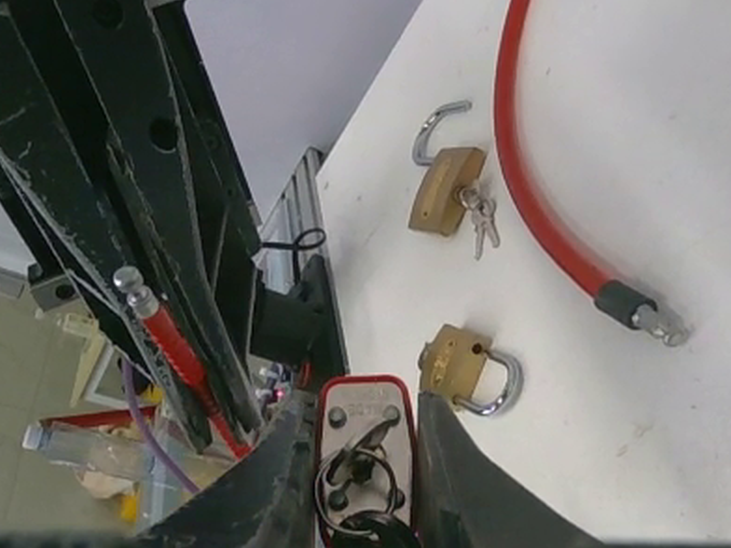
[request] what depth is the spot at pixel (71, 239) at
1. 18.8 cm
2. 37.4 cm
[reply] 1
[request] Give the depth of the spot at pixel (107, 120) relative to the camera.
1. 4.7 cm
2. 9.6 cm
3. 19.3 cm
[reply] 3
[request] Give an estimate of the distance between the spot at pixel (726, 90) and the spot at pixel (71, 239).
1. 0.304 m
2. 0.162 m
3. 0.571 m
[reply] 1
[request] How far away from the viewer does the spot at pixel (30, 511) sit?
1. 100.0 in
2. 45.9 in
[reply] 1
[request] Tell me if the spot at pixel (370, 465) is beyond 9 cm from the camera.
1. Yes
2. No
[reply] 1
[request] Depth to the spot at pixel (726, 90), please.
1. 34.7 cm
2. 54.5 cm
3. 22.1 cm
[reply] 1
